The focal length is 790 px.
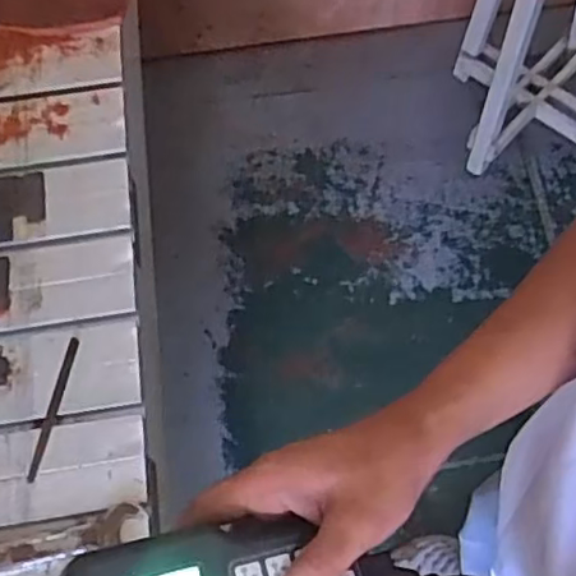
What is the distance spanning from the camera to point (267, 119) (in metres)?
1.818

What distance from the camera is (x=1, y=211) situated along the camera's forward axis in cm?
89.3

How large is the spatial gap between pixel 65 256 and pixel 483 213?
105.8 cm

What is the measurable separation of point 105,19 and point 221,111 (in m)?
0.824

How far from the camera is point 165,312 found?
1.593 m

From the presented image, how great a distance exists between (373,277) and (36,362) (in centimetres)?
94.4

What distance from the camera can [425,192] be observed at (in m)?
1.717

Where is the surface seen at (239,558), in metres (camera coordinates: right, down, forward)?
(-0.023, 0.128, 0.370)

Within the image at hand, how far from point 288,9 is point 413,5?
29.9 cm

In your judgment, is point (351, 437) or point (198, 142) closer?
point (351, 437)

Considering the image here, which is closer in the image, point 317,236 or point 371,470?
point 371,470

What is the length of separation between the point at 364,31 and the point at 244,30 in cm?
28.8

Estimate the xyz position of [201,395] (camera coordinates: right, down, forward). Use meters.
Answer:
(-0.167, 0.210, 1.540)

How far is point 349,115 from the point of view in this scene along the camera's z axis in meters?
1.819

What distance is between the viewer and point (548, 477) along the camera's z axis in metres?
0.431

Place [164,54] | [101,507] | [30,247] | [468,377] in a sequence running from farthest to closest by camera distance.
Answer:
[164,54] > [30,247] > [101,507] > [468,377]

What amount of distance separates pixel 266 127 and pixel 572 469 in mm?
1494

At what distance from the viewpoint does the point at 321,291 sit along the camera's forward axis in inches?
64.77

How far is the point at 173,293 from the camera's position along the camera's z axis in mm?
1608

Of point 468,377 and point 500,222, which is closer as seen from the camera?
point 468,377

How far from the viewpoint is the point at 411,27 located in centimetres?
190.8

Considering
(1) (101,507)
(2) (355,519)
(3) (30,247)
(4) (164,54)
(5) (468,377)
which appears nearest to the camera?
(2) (355,519)

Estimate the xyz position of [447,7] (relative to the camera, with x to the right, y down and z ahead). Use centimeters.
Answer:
(38.2, -66.8, 187.3)
